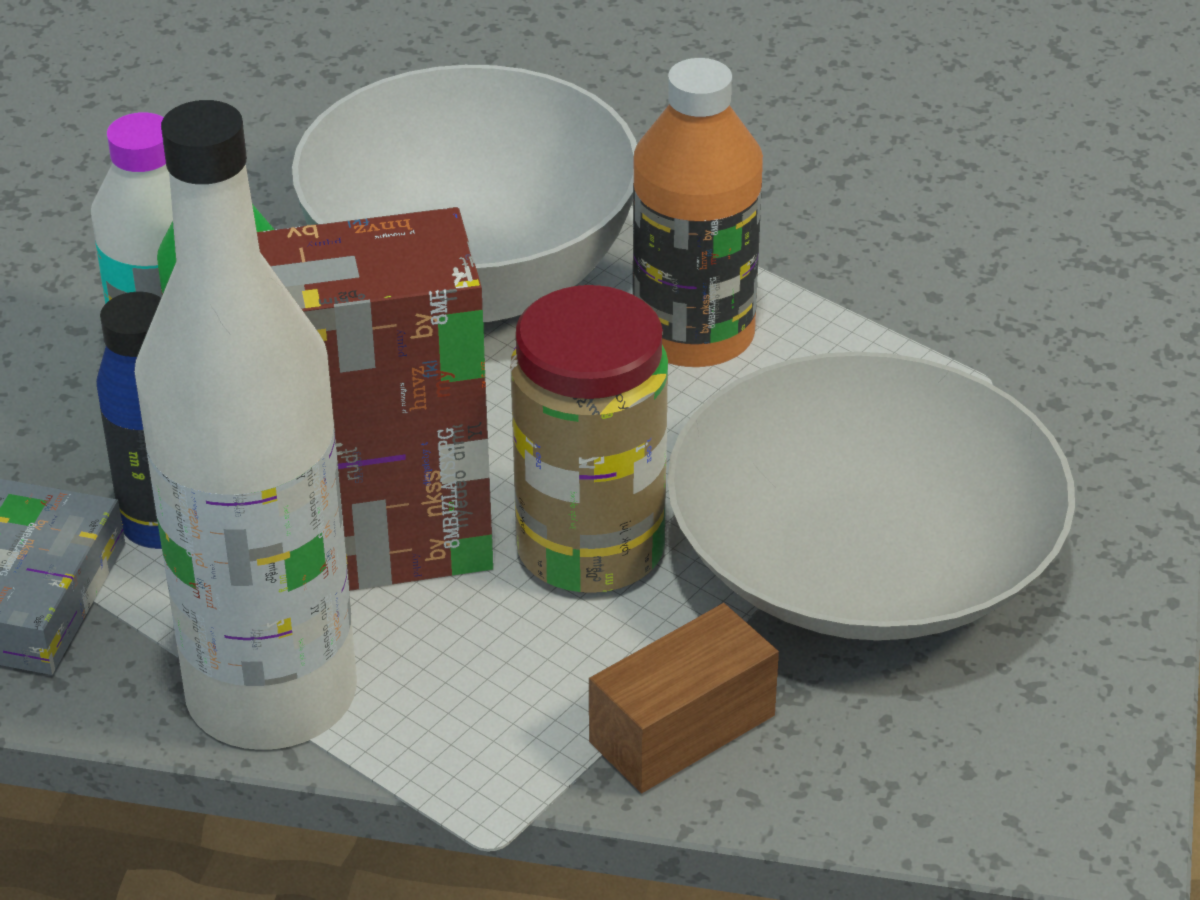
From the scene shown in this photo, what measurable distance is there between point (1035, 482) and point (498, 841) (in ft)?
1.014

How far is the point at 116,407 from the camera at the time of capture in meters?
1.204

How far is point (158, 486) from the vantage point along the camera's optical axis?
108.5cm

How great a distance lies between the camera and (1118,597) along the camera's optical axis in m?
1.235

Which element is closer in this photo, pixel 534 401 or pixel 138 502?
pixel 534 401

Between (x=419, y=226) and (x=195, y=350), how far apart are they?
0.541 ft

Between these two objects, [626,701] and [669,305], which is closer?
[626,701]

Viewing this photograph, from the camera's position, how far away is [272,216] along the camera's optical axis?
4.768 feet

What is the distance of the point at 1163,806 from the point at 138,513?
0.479 meters

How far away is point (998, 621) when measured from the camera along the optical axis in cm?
122.3

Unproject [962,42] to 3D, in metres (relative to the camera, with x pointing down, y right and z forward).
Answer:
(-0.238, 0.212, 1.577)

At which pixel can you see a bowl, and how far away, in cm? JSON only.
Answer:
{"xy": [870, 494], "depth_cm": 127.9}

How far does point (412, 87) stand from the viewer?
1.429 meters

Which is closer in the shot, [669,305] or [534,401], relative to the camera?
[534,401]

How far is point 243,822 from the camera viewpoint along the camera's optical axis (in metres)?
2.360

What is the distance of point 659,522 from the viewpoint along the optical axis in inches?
48.28

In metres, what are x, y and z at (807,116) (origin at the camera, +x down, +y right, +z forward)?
(-0.188, 0.117, 1.521)

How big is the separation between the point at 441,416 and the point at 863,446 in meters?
0.226
